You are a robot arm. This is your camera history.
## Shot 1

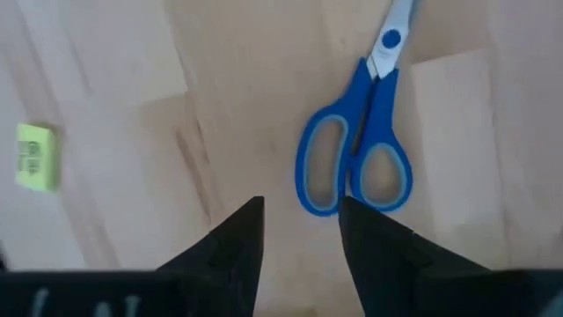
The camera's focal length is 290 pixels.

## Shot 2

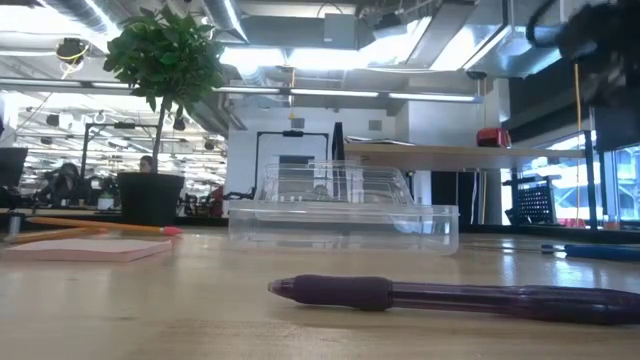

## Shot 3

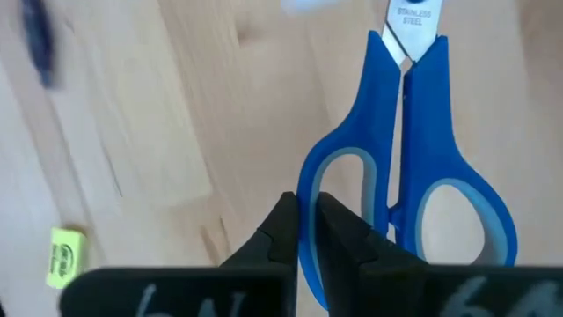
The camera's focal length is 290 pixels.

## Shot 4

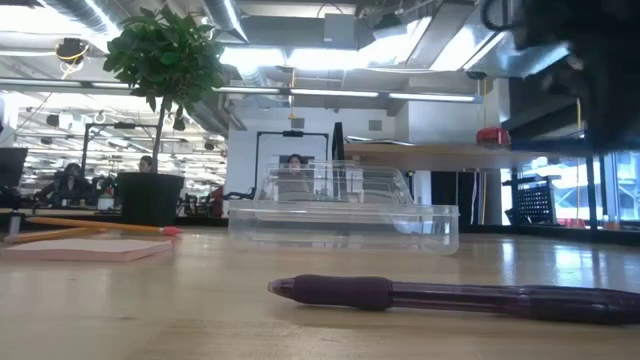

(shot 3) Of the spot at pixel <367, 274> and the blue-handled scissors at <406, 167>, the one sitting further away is the blue-handled scissors at <406, 167>.
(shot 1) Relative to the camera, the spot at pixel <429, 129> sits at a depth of 0.19m.
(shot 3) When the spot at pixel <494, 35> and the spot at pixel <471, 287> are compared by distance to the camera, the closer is the spot at pixel <471, 287>.
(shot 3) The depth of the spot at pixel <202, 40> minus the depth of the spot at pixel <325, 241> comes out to 0.12m.
